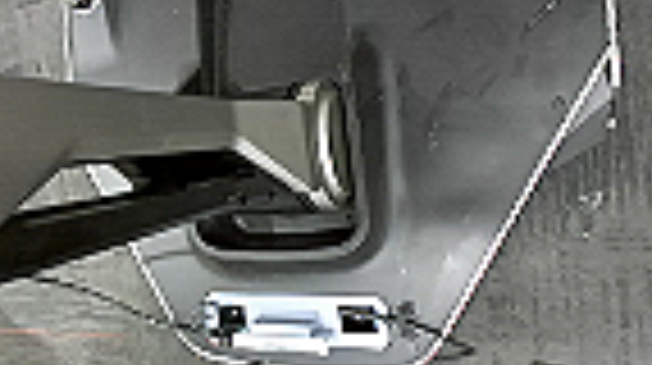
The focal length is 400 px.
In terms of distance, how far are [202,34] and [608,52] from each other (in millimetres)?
430

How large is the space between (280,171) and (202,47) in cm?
25.7

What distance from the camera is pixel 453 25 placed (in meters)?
0.380

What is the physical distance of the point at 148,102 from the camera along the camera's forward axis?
231 mm

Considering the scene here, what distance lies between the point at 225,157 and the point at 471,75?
0.782ft

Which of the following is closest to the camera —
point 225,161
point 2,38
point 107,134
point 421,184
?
point 107,134

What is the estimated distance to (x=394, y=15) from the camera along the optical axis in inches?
15.78

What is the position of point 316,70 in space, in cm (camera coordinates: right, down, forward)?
(-1.0, -12.8, 45.9)

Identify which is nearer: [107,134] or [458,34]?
[107,134]

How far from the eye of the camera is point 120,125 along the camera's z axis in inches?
8.58

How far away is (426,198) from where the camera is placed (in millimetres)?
392

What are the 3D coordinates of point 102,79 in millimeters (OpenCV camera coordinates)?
(-304, -140, 552)

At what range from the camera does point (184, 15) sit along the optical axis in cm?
49.9

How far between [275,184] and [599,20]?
0.308 m

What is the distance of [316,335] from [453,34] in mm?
331

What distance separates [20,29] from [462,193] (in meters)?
1.128

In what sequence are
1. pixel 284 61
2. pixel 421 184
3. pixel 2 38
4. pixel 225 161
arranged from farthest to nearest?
pixel 2 38 > pixel 284 61 > pixel 421 184 > pixel 225 161

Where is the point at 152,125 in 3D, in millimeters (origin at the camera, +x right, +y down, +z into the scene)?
(-100, -33, 234)

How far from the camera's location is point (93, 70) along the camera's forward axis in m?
0.559

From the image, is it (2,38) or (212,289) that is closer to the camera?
(212,289)

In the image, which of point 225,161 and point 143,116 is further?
point 225,161

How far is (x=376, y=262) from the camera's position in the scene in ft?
1.354

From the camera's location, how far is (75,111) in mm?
197
